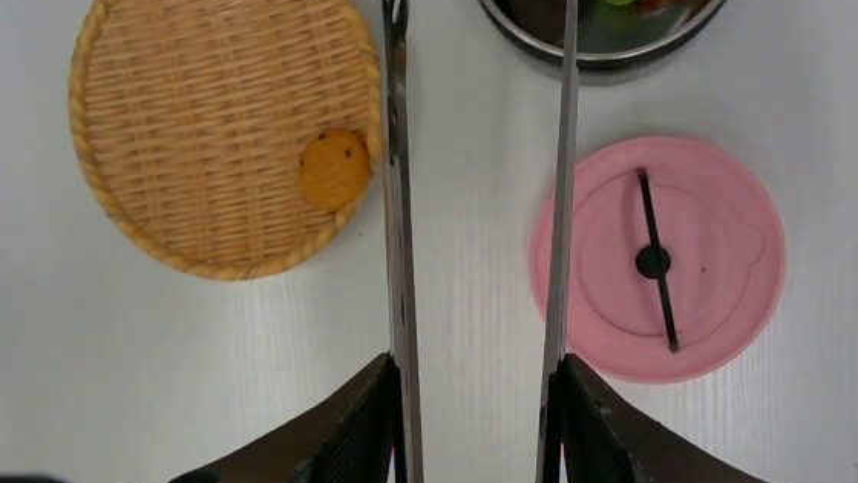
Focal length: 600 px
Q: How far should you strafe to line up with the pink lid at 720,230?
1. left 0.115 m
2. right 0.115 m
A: 2.
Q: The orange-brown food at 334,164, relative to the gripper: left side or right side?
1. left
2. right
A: 1.
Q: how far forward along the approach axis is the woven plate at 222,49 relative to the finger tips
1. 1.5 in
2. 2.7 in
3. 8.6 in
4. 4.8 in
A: 3.
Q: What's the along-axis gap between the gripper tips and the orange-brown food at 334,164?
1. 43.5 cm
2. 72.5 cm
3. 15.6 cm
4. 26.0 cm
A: 3.
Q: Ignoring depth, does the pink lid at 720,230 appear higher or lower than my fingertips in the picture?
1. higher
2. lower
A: 1.
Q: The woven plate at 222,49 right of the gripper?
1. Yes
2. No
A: 2.
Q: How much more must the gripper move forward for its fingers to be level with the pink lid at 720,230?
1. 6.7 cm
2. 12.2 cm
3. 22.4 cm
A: 2.
